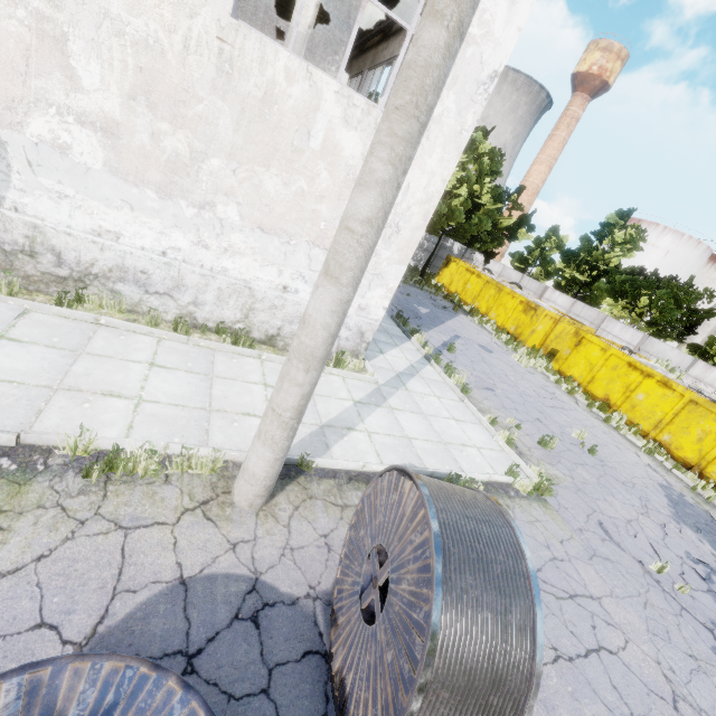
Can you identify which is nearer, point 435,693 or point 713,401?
point 435,693

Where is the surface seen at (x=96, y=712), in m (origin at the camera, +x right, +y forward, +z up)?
(-1.48, 2.03, -2.01)

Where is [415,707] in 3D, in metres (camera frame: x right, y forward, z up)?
(0.35, 2.20, -2.15)

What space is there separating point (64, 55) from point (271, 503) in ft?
23.3

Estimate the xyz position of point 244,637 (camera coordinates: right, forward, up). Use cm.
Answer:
(-107, 337, -263)

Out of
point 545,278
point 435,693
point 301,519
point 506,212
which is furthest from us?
point 506,212

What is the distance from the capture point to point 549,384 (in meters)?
16.8

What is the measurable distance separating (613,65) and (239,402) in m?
88.8

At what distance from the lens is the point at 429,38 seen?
2.65 meters

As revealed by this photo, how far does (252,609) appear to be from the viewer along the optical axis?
11.8 feet

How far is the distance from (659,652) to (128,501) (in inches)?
303

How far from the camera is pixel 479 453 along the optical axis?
8.29m

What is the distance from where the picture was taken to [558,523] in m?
7.18

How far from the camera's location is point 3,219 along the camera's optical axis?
5.96 m

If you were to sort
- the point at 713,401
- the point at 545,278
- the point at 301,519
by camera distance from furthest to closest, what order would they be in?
the point at 545,278 > the point at 713,401 > the point at 301,519

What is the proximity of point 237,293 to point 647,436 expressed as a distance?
1732cm

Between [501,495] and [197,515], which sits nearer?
[197,515]

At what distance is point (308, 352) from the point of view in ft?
12.0

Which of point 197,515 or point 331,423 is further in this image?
point 331,423

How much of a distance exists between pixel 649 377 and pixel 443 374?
10.8 m

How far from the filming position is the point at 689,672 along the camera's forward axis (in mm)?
5234

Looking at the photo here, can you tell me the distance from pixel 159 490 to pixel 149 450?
50 cm

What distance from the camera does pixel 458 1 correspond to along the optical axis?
255 cm
